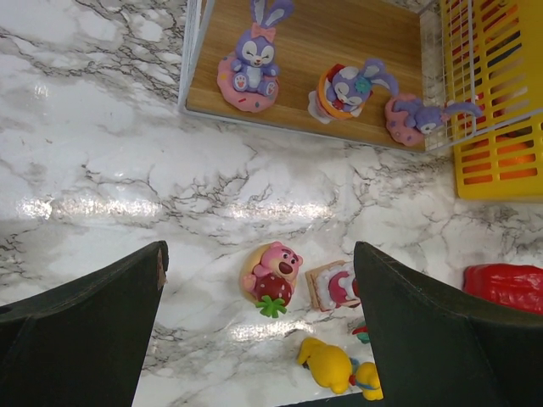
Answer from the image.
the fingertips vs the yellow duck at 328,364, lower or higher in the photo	higher
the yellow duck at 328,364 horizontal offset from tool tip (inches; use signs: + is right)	2
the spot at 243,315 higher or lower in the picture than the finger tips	lower
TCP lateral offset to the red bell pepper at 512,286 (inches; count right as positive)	11
